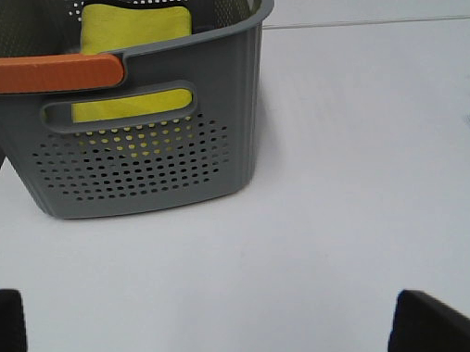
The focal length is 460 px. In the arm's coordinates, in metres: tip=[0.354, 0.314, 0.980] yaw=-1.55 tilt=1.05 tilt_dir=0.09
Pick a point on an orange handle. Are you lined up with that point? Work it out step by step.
Orange handle: pixel (18, 69)
Going straight down, the gripper lands: below the image
Offset right in the image ≈ -0.135 m
Offset up in the image ≈ 0.212 m
Image right, in the arm's axes = (cos(yaw), sin(yaw)) = (cos(-1.55), sin(-1.55)) = (0.021, -1.000)
Image up, in the arm's axes = (-sin(yaw), cos(yaw)) = (1.000, 0.021)
Move = offset right · image right + offset up · image up = -0.135 · (0.021, -1.000) + 0.212 · (1.000, 0.021) = (0.209, 0.139) m
Goal = tip + move = (0.354, 0.314) + (0.209, 0.139) = (0.563, 0.453) m
Distance to move = √(0.209² + 0.139²) = 0.251 m
Lined up (within 0.02 m)? 0.251 ≥ 0.02, so no
